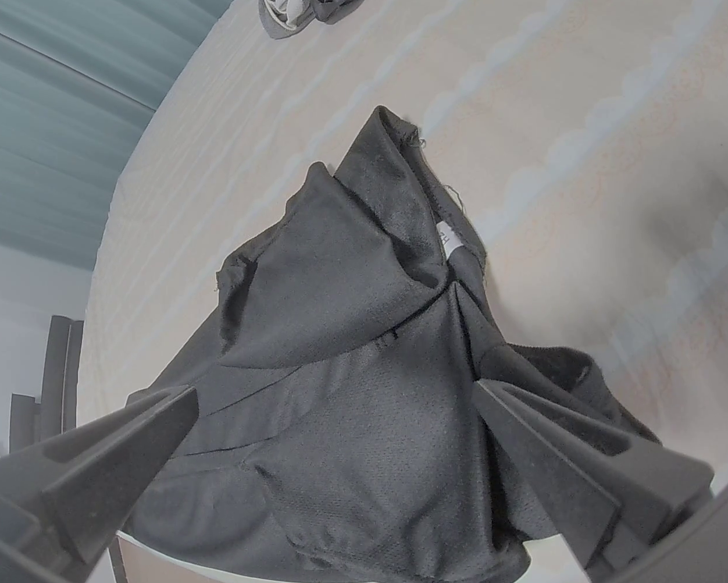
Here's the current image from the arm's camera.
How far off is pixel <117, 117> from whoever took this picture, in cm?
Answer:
~109.5 cm
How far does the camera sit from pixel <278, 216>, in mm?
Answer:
~233 mm
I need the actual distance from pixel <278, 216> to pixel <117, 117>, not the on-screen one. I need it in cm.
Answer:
~171.1 cm
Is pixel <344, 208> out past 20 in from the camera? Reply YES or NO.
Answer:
NO
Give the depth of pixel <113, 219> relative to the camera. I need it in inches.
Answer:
~34.4 in
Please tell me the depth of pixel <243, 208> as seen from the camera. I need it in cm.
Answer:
~27.2 cm
